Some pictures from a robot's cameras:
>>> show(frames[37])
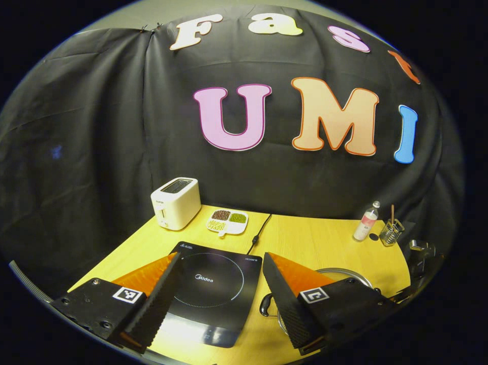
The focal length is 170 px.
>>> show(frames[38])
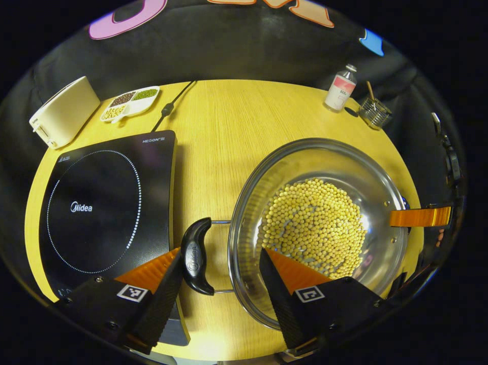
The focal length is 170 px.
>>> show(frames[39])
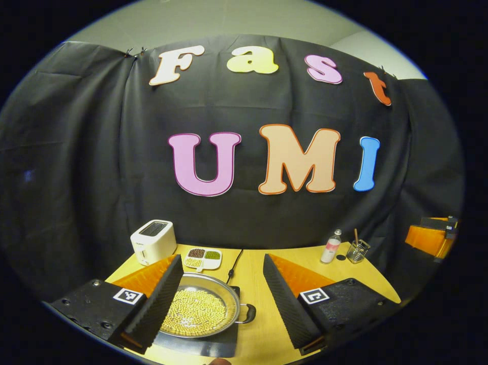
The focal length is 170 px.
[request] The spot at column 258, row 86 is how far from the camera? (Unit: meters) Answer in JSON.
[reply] {"estimate_m": 0.562}
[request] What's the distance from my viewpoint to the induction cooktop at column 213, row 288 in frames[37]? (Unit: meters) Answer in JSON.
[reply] {"estimate_m": 0.290}
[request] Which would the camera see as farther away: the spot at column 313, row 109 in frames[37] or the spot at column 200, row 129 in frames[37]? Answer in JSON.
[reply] {"estimate": "spot at column 200, row 129 in frames[37]"}
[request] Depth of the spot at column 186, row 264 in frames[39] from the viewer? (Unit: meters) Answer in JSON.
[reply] {"estimate_m": 0.546}
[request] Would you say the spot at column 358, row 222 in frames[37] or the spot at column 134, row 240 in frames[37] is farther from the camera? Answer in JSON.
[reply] {"estimate": "spot at column 358, row 222 in frames[37]"}
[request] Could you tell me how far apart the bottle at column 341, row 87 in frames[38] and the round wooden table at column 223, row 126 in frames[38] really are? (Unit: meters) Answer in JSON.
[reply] {"estimate_m": 0.322}
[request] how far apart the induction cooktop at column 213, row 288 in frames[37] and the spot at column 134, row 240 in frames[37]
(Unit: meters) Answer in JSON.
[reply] {"estimate_m": 0.378}
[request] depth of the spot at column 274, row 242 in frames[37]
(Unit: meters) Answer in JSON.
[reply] {"estimate_m": 0.514}
